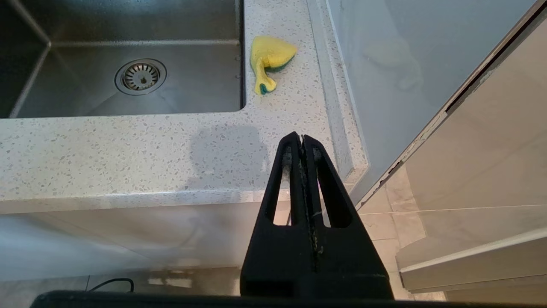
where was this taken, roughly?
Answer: at a sink counter
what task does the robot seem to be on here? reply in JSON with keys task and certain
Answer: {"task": "possibly picking up the yellow and green item to wipe the counter or sink", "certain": false}
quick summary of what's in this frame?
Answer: A black gripper with its jaws together is over the edge of a speckled white counter, with a metal sink on the left and a crumpled yellow and green item beside it.
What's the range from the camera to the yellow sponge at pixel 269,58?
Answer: 0.368 m
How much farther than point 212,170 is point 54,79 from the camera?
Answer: 0.338 m
